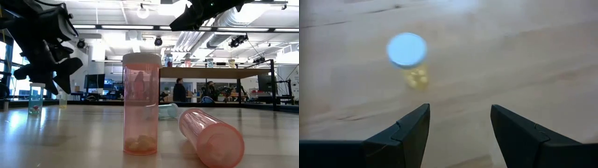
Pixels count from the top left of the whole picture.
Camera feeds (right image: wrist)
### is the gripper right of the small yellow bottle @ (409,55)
Yep

